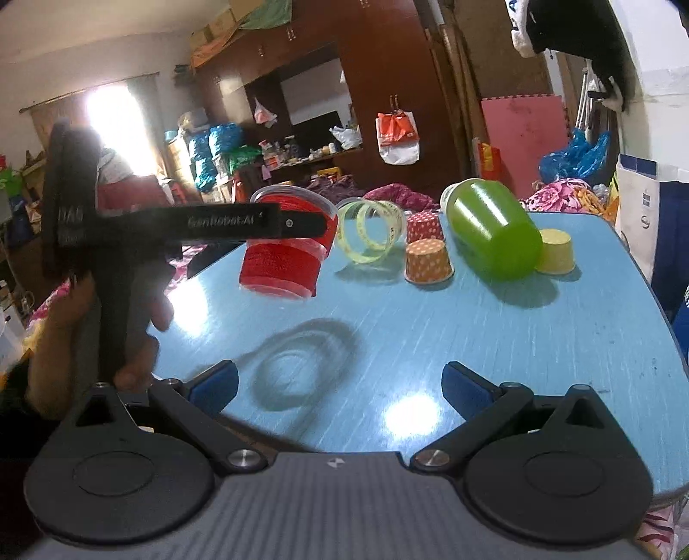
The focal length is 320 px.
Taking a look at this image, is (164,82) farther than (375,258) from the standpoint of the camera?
Yes

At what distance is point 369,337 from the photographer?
208 millimetres

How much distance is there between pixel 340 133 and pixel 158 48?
95.70 inches

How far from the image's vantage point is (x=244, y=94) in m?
2.51

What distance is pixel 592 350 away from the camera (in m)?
0.14

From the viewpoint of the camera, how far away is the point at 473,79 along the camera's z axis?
5.825 feet

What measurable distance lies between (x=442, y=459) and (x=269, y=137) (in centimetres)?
311.0

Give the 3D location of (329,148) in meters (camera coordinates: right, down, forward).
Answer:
(-0.106, -1.189, 2.546)

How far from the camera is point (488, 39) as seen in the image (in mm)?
1552

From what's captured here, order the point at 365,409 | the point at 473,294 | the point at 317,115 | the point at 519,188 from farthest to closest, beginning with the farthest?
the point at 317,115 → the point at 519,188 → the point at 473,294 → the point at 365,409

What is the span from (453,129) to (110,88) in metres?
3.13

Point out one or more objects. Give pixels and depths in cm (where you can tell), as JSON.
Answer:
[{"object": "yellow tape roll", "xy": [370, 232]}, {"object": "big green cup", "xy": [493, 228], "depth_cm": 20.6}, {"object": "blue table", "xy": [430, 327], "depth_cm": 20.1}, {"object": "small yellow cup", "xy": [555, 252], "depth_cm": 20.4}]

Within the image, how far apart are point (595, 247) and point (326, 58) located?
111.09 inches

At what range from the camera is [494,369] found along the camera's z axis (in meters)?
0.15

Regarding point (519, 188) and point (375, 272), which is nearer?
point (375, 272)

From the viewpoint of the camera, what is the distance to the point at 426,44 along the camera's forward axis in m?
1.60

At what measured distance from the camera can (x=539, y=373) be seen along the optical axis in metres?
0.14

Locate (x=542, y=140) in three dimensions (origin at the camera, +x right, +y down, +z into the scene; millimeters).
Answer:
(1364, -1007, 1695)
